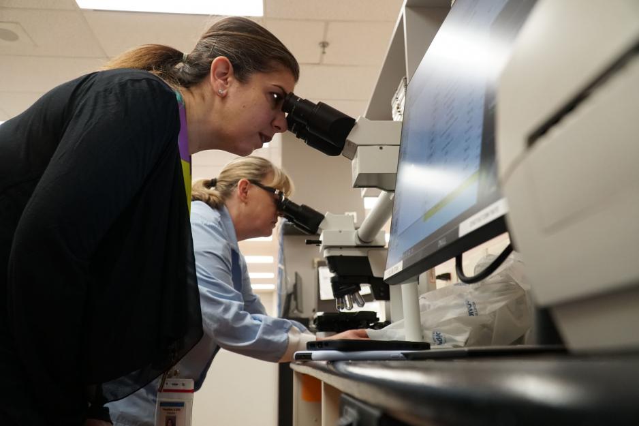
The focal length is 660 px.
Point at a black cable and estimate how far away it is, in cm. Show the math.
Location: (486, 269)
Opposite edges: (457, 276), (511, 252)
Size in pixels = √((511 − 457)² + (276 − 252)²) = 59 px
Physical size ≈ 8.3 cm
Distance from the camera = focal length × physical size ÷ size in pixels = 660 × 8.3 ÷ 59 = 92.8 cm
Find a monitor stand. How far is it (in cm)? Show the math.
Location: (407, 308)
Opposite edges: (402, 282), (413, 341)
Size in pixels = √((413 − 402)² + (341 − 282)²) = 60 px
Physical size ≈ 11.8 cm
Distance from the camera = focal length × physical size ÷ size in pixels = 660 × 11.8 ÷ 60 = 129.8 cm
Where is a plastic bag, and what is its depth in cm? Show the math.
Location: (473, 311)
Opposite edges: (370, 337), (526, 294)
Size in pixels = √((526 − 370)² + (337 − 294)²) = 162 px
Physical size ≈ 28.8 cm
Distance from the camera = focal length × physical size ÷ size in pixels = 660 × 28.8 ÷ 162 = 117.3 cm
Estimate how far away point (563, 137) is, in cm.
58.1
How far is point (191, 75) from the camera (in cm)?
158.6
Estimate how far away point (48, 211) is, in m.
1.063
